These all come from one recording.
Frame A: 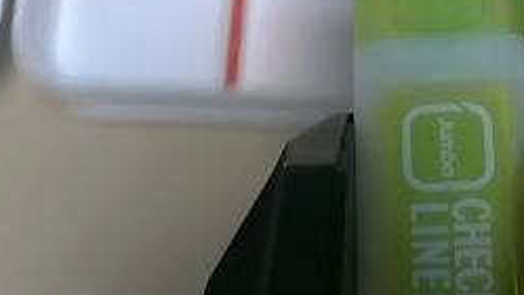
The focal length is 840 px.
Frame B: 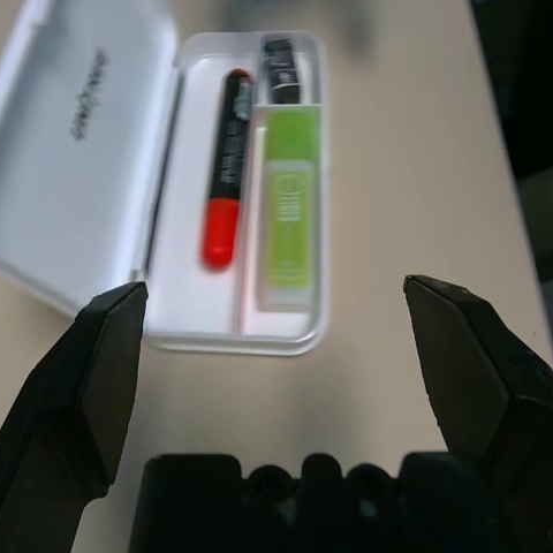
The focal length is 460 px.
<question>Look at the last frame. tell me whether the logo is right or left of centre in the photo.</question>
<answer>left</answer>
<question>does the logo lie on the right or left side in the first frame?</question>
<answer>right</answer>
